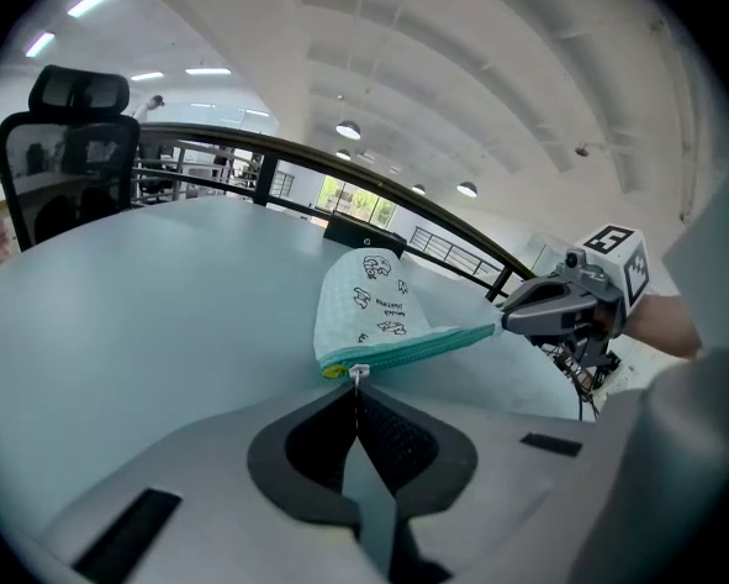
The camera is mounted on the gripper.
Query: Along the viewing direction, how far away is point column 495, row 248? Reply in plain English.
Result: I'd estimate 36.5 inches.
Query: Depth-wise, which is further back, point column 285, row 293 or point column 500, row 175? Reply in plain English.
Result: It's point column 500, row 175.
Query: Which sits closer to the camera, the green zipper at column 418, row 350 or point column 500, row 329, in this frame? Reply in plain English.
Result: The green zipper at column 418, row 350, by the look of it.
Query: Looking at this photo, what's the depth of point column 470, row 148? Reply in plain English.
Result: Estimated at 145.0 inches.
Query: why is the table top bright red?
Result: it isn't red, the table top is a pale bluish grey.
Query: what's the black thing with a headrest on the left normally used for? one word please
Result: sitting
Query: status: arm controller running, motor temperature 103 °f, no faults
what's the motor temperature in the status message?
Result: 103 °f
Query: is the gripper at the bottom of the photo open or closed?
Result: it's closed, with its fingertips together at the front.
